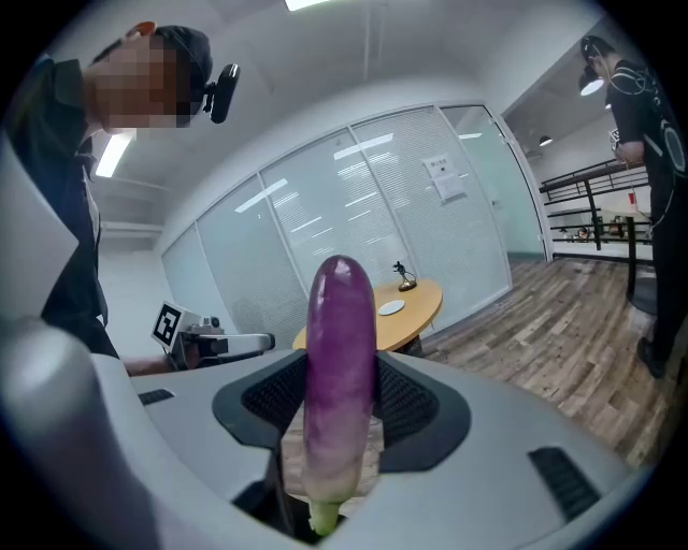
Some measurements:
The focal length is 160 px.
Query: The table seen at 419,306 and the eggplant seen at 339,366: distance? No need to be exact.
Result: 0.8 m
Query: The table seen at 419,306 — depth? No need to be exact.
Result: 0.8 m
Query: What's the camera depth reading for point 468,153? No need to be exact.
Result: 1.3 m
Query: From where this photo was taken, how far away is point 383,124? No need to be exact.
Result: 1.4 m
